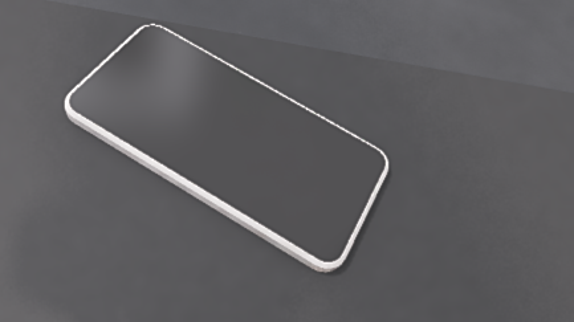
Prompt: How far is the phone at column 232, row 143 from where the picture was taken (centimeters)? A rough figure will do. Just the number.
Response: 23

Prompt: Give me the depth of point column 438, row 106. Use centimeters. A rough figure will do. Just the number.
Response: 28

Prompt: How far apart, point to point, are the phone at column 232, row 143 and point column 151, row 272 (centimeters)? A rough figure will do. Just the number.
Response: 7

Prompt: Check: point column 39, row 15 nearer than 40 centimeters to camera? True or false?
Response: true

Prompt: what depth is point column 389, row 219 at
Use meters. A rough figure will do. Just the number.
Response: 0.24

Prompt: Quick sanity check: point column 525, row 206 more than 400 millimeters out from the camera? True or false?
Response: false

